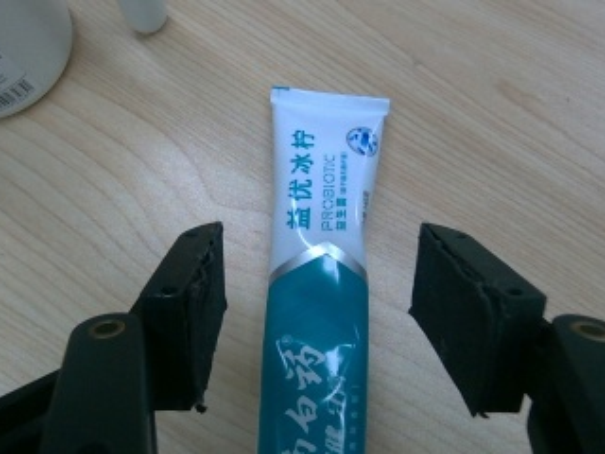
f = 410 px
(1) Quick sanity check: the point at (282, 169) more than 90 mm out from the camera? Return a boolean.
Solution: True
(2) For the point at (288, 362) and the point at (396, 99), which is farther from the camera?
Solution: That would be the point at (396, 99).
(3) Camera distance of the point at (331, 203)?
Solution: Depth: 140 mm.
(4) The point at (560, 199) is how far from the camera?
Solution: That's 166 mm.
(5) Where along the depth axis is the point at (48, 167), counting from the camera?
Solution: Its depth is about 155 mm.
